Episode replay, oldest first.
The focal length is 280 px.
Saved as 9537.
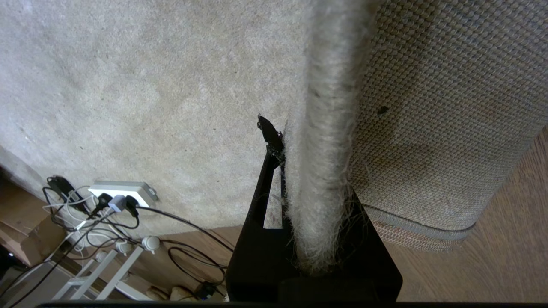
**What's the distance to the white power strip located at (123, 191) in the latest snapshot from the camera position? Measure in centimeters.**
about 69.9 cm

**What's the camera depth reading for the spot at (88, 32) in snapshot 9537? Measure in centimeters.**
about 43.0 cm

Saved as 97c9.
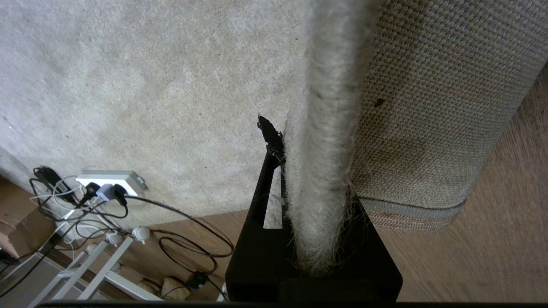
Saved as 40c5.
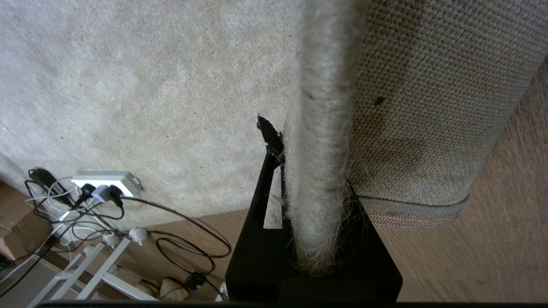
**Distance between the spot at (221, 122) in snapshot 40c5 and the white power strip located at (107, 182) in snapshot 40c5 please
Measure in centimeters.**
about 41.9 cm

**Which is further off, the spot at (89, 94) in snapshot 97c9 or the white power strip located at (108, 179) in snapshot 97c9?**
the white power strip located at (108, 179) in snapshot 97c9

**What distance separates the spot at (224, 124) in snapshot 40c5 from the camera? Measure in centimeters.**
about 45.9 cm

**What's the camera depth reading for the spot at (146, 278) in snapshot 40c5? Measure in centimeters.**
about 143.3 cm

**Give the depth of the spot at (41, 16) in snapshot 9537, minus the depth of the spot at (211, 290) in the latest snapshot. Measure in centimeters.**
-68.1 cm

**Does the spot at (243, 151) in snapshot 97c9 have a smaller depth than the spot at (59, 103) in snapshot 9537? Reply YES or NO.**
YES

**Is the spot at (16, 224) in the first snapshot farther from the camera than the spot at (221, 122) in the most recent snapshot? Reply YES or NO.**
YES

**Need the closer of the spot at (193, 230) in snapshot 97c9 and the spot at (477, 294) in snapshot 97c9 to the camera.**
the spot at (477, 294) in snapshot 97c9

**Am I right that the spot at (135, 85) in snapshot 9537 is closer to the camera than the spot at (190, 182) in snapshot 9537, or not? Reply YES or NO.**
YES

